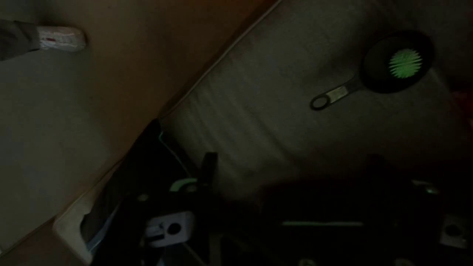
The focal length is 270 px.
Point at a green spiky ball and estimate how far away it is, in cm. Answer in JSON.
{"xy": [406, 59], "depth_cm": 37.0}
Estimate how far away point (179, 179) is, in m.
0.56
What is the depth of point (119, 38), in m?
1.10
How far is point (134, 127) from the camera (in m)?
1.26
